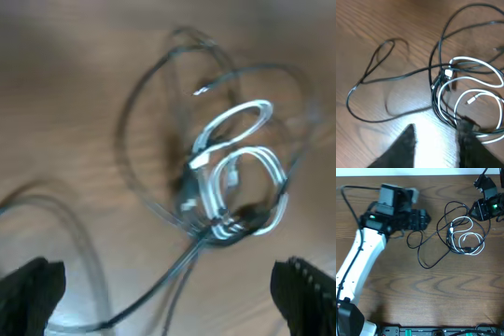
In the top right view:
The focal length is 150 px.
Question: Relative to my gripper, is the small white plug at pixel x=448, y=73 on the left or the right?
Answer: Right

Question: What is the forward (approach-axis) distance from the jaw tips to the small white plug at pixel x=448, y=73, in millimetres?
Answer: 235 millimetres

